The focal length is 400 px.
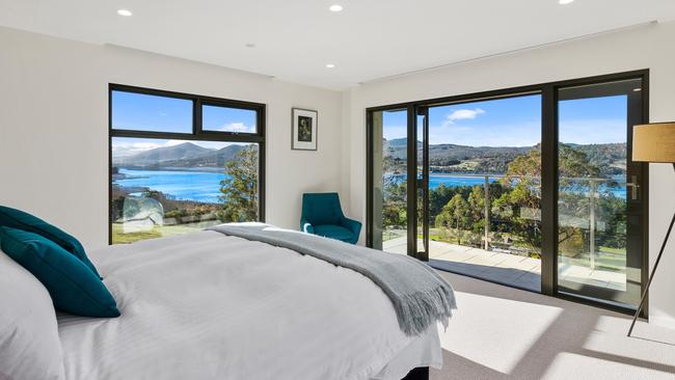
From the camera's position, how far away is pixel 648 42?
3123 millimetres

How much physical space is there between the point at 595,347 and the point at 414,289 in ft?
5.41

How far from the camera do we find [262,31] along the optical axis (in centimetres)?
326

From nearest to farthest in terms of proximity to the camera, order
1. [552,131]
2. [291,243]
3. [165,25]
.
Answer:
[291,243] < [165,25] < [552,131]

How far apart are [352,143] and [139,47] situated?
9.36ft

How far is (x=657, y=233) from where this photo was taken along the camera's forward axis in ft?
10.2

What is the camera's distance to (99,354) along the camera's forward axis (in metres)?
1.16

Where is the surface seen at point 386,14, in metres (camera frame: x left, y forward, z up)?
(-0.36, 2.89, 1.28)

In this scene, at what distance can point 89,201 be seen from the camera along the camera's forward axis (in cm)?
362

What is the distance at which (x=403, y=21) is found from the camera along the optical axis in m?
3.03

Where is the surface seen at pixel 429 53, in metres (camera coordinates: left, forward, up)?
(-0.89, 3.85, 1.32)

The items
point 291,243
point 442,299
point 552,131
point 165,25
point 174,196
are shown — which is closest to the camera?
point 442,299

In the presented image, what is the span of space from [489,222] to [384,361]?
367 cm

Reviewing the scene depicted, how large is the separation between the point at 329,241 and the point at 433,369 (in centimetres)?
100

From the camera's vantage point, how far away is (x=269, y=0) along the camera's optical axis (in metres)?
2.68

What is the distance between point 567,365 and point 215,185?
3.80 metres

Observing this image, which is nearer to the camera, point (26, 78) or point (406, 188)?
point (26, 78)

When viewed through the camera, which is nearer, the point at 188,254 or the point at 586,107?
the point at 188,254

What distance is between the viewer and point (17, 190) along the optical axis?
127 inches

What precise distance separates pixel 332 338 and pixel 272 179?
3569 mm

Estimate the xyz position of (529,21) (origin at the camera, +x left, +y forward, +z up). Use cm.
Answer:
(-145, 301, 128)

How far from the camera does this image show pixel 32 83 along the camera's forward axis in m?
3.28

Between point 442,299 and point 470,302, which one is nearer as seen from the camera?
point 442,299
